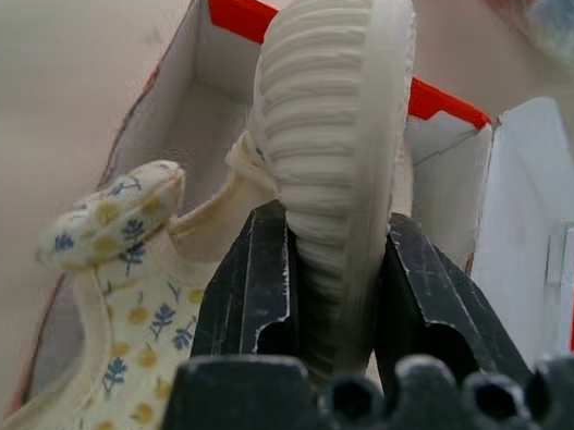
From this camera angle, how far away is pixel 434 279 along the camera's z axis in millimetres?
64

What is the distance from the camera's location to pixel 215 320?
0.062 metres

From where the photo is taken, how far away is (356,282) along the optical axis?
0.228 feet

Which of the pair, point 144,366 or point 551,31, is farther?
point 551,31

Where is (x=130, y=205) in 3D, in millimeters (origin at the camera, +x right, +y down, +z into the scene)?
(-43, -3, 117)

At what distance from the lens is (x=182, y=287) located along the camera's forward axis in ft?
0.396

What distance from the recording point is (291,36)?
7.4cm

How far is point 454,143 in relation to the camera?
23.1 cm

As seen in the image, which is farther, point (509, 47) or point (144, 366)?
point (509, 47)

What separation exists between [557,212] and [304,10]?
285 millimetres

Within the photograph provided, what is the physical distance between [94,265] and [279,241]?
2.88 inches

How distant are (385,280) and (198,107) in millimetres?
181

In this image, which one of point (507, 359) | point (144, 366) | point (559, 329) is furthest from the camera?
point (559, 329)

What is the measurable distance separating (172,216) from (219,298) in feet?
0.222

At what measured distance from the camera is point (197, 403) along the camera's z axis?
0.178 ft

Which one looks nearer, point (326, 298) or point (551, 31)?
point (326, 298)

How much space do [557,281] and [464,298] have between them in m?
0.267

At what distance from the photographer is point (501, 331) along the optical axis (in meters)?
0.061

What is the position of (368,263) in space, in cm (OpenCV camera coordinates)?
(1.3, 0.8, 6.9)

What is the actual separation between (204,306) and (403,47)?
0.051m

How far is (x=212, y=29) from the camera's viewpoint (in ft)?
0.628

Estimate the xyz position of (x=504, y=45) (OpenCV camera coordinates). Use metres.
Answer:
(0.161, -0.126, 0.309)

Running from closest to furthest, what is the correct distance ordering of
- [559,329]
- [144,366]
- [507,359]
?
[507,359]
[144,366]
[559,329]
